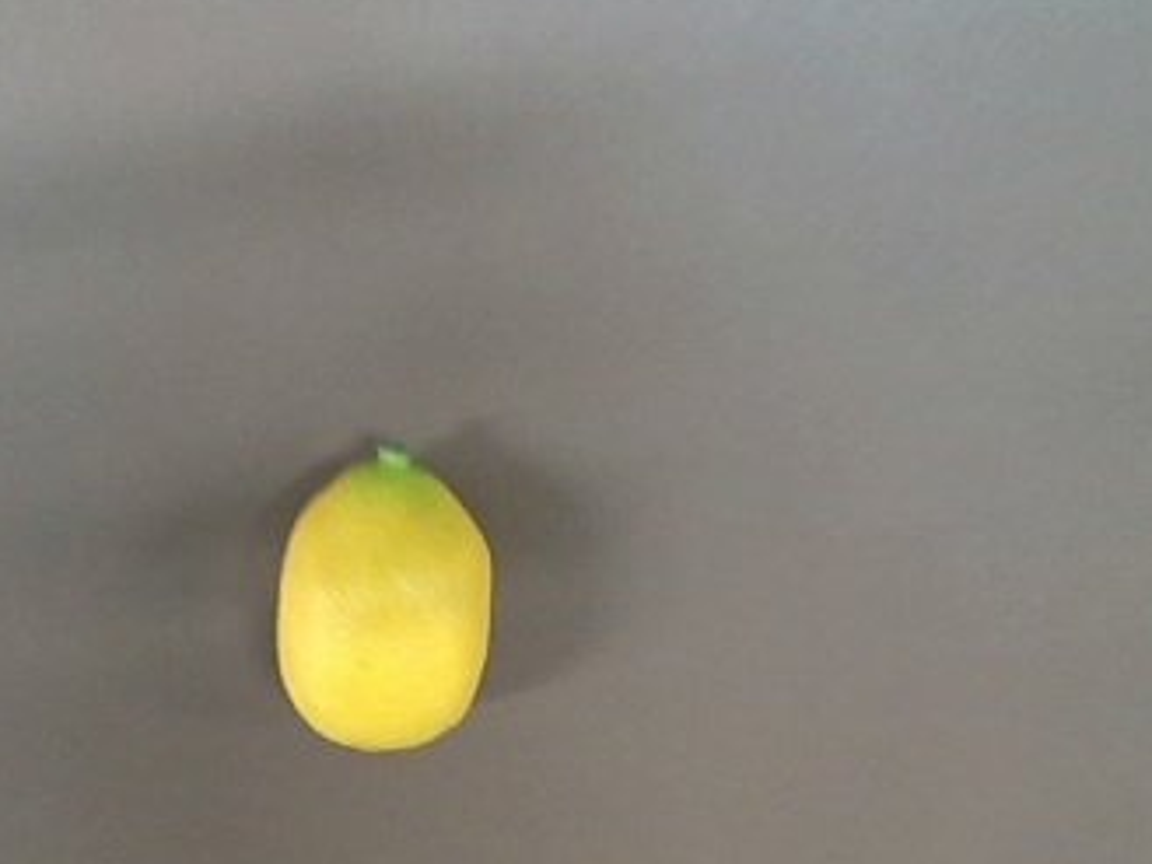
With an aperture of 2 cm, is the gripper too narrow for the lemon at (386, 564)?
Yes.

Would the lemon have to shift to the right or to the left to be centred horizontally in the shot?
right

